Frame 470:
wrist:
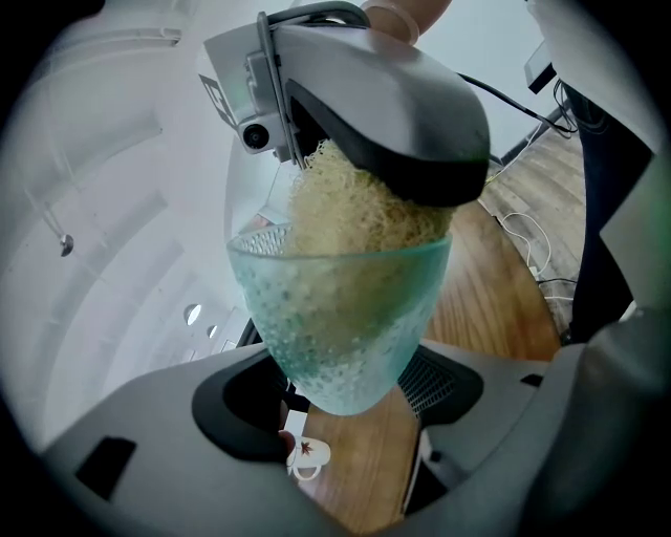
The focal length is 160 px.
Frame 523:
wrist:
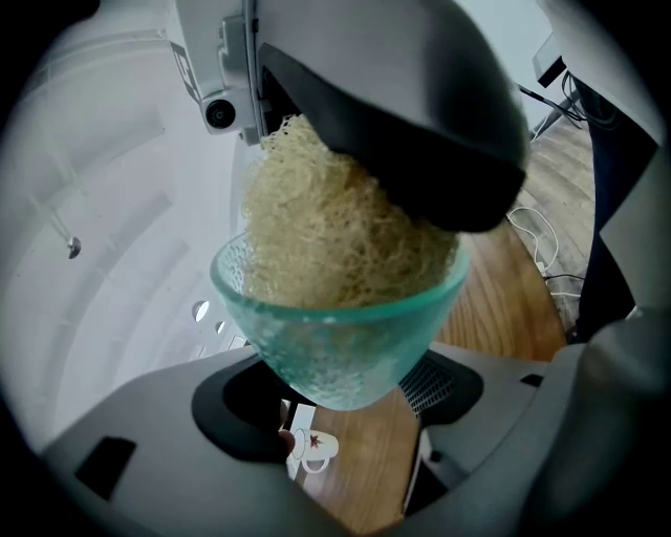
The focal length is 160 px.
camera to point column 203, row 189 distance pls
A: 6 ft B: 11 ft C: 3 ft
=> A
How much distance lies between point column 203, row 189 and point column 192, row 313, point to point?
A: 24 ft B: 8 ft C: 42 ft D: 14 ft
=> B
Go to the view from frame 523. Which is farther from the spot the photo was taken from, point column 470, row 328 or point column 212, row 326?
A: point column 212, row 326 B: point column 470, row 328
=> A
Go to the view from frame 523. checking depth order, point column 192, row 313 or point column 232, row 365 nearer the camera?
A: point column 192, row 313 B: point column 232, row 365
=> B
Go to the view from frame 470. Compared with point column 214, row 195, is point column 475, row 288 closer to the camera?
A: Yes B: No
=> A
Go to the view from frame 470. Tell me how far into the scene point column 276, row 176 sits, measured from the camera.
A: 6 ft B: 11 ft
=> B
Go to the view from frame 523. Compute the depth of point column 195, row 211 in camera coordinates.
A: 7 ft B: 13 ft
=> A
